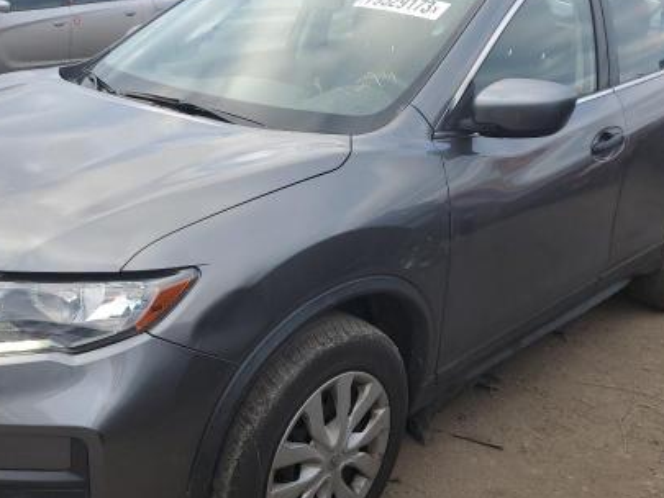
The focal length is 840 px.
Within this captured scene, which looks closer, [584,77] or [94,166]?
[94,166]

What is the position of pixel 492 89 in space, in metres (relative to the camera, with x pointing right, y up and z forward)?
(0.47, 0.47, 2.53)

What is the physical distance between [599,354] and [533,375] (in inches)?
17.0

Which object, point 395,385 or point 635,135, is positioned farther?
point 635,135

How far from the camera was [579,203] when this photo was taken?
123 inches

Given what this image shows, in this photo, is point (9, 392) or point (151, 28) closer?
point (9, 392)

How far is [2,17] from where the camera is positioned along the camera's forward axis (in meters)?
8.53

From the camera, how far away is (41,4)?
8.86 meters

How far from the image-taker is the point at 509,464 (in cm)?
306

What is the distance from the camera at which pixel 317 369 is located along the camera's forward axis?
7.07 feet

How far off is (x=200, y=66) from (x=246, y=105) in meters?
0.40

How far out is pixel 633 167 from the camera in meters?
3.45

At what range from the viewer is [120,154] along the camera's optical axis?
226 cm

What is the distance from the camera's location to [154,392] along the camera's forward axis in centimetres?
180

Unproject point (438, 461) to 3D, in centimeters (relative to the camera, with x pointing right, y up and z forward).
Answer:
(38, -76, 303)

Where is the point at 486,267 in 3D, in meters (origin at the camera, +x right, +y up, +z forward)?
(0.49, -0.06, 2.74)

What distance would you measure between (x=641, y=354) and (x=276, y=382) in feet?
8.07

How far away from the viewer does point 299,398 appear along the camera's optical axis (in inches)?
83.8

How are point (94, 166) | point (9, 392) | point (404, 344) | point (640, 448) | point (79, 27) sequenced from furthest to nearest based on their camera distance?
point (79, 27), point (640, 448), point (404, 344), point (94, 166), point (9, 392)

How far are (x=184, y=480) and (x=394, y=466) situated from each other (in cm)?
98

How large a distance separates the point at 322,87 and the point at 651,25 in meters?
1.82

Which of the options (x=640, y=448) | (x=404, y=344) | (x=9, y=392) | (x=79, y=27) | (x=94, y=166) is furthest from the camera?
(x=79, y=27)

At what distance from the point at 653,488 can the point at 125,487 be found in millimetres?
1972
